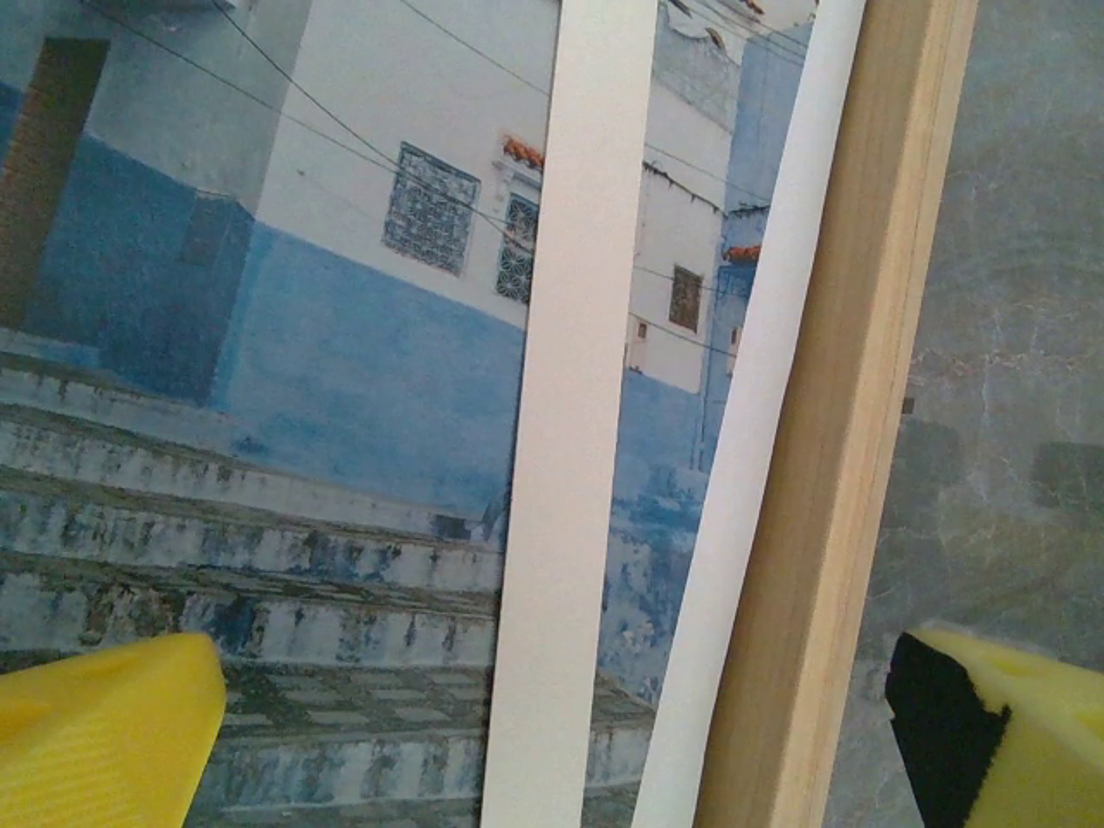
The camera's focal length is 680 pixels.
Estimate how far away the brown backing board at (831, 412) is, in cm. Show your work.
Real size ~ 2.7 cm
Opposite edges: (785, 403), (896, 425)
Size in pixels = sqrt((896 - 785)**2 + (425 - 403)**2) = 113 px
Distance from the camera = focal length * real size / size in pixels = 680 * 2.7 / 113 = 16.2 cm
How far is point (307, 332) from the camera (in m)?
0.119
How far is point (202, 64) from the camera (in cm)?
11.0
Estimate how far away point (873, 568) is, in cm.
20.6
